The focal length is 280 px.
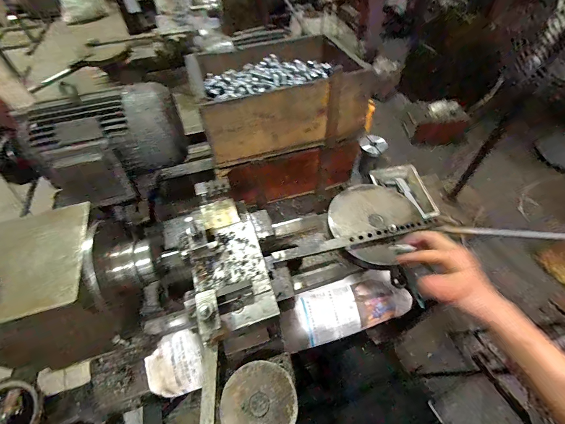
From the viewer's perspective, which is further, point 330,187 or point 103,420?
point 330,187

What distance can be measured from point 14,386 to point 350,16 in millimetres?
2809

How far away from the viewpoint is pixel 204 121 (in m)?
0.54

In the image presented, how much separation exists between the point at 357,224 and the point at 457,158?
1.67m

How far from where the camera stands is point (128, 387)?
542 millimetres

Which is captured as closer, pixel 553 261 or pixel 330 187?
pixel 330 187

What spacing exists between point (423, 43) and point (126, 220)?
2405 millimetres

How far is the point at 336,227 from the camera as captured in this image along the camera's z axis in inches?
21.74

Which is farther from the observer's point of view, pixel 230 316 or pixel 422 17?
pixel 422 17

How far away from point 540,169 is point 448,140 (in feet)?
1.70

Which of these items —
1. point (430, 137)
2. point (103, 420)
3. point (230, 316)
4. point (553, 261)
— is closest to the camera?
point (230, 316)

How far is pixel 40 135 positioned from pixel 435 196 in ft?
5.95

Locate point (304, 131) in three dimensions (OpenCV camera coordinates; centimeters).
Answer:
(4.9, -17.4, 60.7)

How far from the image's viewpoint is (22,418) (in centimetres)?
47.5

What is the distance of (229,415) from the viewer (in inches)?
14.15

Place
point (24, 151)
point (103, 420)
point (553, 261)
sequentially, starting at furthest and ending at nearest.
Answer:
point (553, 261)
point (24, 151)
point (103, 420)

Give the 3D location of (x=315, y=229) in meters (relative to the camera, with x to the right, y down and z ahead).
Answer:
(0.069, 0.037, 0.594)

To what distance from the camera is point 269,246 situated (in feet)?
1.92

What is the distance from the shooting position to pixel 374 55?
7.923 ft

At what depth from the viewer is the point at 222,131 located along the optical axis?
1.819 ft

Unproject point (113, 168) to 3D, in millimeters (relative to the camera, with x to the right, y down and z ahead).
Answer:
(-347, -89, 576)

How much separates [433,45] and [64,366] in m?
2.63

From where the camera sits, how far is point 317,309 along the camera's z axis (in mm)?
567
